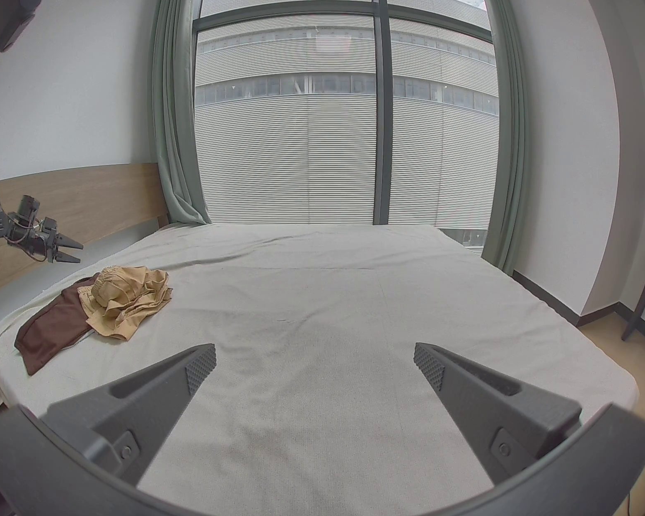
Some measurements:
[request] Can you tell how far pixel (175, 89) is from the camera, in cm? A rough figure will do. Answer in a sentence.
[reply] Seen from the camera, pixel (175, 89) lies at a depth of 100 centimetres.
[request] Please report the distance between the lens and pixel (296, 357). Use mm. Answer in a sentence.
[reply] Pixel (296, 357) has a depth from the camera of 423 millimetres.
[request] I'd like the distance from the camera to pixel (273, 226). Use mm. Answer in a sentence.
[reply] From the lens, pixel (273, 226) is about 1384 millimetres away.
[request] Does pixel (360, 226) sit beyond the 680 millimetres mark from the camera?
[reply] yep
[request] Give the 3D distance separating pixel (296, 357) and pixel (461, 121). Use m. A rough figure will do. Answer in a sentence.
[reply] The straight-line distance between pixel (296, 357) and pixel (461, 121) is 1.78 metres.
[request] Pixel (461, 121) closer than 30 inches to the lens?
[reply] nope
